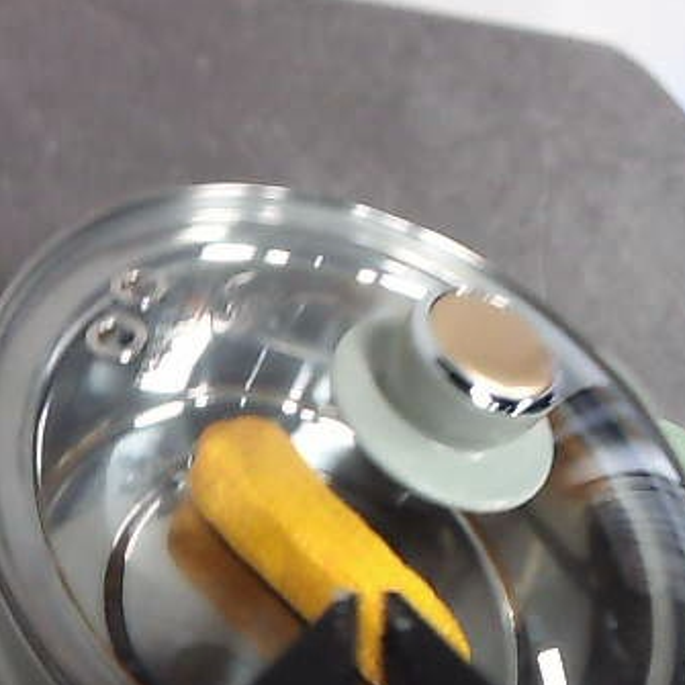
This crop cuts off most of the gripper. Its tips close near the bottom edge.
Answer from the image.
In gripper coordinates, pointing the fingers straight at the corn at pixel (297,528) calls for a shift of 0.03 metres to the left and 0.07 metres down.
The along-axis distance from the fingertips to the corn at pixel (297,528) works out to 0.19 metres.
